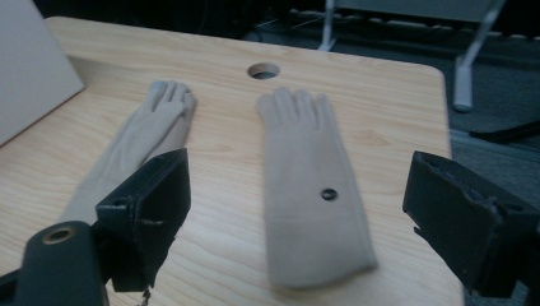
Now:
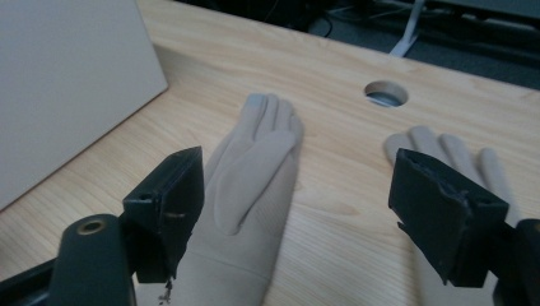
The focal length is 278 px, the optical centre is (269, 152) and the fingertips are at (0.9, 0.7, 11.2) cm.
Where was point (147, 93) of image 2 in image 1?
[63, 93]
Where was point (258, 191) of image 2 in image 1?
[156, 145]
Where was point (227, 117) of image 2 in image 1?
[136, 103]
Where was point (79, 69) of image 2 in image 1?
out of view
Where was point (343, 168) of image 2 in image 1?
[224, 123]
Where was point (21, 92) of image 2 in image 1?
out of view
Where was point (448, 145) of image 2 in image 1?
[297, 96]
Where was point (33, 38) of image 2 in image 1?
out of view
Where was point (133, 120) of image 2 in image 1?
[53, 115]
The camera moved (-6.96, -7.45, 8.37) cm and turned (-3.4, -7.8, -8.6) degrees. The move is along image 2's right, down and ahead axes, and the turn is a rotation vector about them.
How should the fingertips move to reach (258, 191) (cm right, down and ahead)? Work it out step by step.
Same point in image 1: (156, 145)
Lens distortion: small
With the camera's turn undone = (156, 145) rotated by (3.4, 7.8, 8.6) degrees = (201, 116)
Shift in y = 116 − 191 = -75 px
Pixels from centre = 116 − 152 = -36 px
Depth = (focal length × move down − pixels from centre × move ahead) / shift = (278 × (-7.45) − (-36) × 8.37) / (-75) = (-2071.1 − (-301.32)) / (-75) = -1769.78 / (-75) = 23.6 cm
Right of the camera = (x − centre x) × depth / focal length = (258 − 269) × 23.6 / 278 = -0.9 cm
Down from the camera = (y − centre y) × depth / focal length = (191 − 152) × 23.6 / 278 = 3.3 cm
Offset = (right, down, depth) − fingertips = (-0.9, 3.3, 23.6) − (0.9, 0.7, 11.2) = (-1.8, 2.6, 12.4) cm
Would the fingertips close on that exact spot? no
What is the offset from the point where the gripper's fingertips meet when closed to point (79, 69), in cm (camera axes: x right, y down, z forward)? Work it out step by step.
Same point in image 1: out of view, so can't triangulate
Depth ≈ 24.9 cm
Right of the camera ≈ -17.2 cm
Down from the camera ≈ -7.5 cm
Offset = (right, down, depth) − fingertips = (-17.2, -7.5, 24.9) − (0.9, 0.7, 11.2) = (-18.1, -8.2, 13.7) cm
Would the fingertips close on that exact spot? no
